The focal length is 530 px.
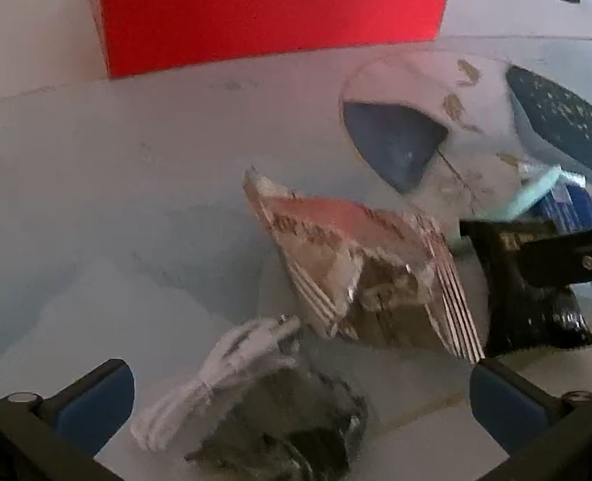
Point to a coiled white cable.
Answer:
(218,368)

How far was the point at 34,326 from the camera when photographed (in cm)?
20.3

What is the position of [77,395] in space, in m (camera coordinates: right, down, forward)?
(-0.047, 0.034, 0.104)

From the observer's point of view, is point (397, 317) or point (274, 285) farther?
point (274, 285)

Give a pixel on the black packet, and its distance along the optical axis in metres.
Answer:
(534,312), 0.201 metres

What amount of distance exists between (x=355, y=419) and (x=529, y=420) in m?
0.076

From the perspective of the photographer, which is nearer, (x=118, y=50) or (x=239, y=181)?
(x=239, y=181)

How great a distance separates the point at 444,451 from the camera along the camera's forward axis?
0.182 meters

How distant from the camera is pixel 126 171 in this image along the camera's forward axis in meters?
0.276

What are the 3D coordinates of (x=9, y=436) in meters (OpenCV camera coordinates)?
(-0.048, 0.033, 0.075)

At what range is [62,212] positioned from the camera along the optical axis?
0.250 metres

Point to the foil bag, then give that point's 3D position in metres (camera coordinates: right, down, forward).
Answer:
[365,275], at (0.025, 0.012, 0.186)

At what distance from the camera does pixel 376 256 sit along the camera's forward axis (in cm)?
18.7

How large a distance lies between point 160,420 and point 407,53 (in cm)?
35.0

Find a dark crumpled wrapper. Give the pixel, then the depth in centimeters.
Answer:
(288, 438), 15.3 centimeters

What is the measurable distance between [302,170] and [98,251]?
0.388ft

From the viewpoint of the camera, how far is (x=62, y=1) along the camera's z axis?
44.1cm

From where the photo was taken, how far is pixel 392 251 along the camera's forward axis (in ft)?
0.639

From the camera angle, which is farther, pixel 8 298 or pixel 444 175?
pixel 444 175

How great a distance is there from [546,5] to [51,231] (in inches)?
24.67

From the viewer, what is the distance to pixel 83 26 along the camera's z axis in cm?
40.0
